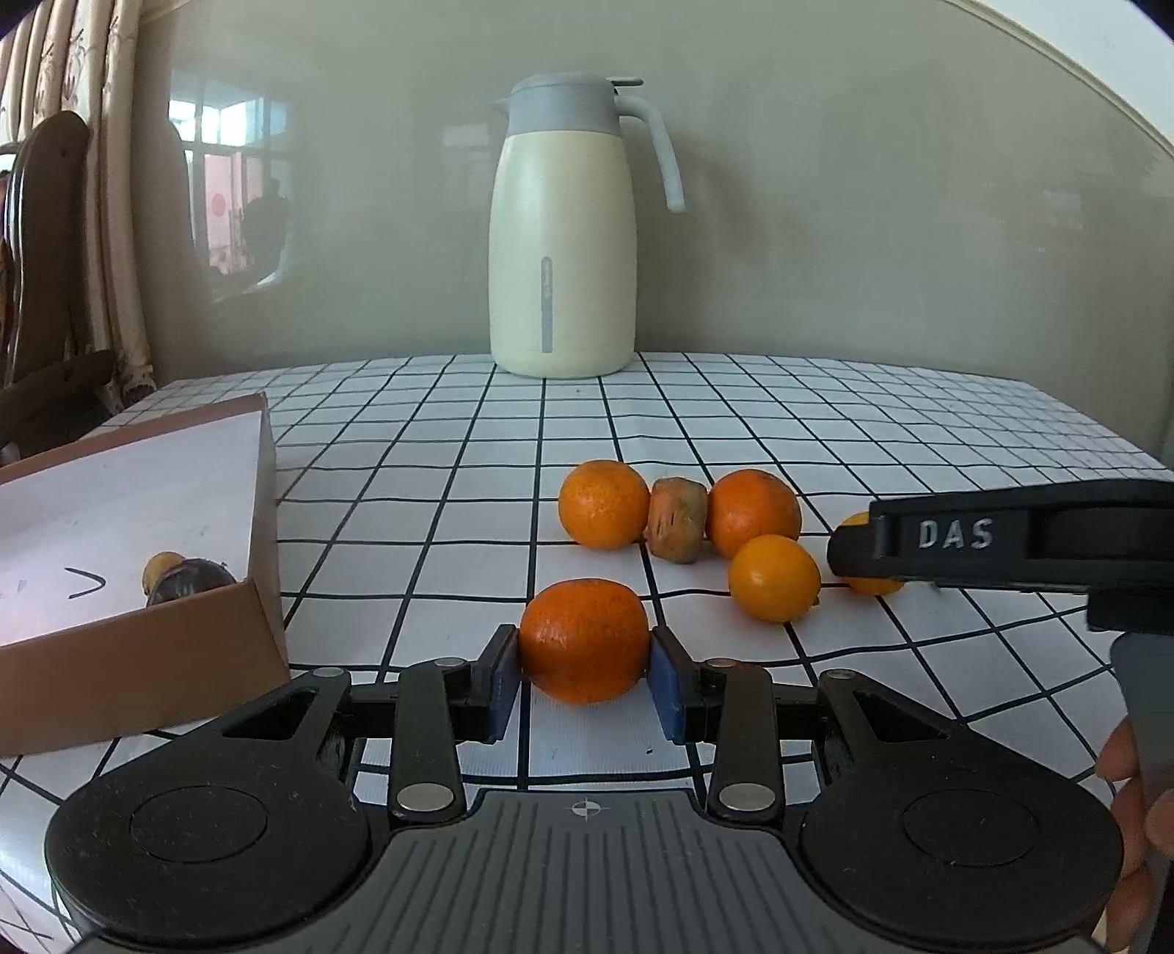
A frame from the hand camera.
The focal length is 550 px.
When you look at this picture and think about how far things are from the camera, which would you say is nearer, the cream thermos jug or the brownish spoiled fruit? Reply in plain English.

The brownish spoiled fruit is the nearer one.

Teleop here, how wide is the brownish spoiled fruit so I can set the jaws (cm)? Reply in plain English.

Around 2.3 centimetres across.

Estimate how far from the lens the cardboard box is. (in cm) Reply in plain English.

I'd estimate 11.8 centimetres.

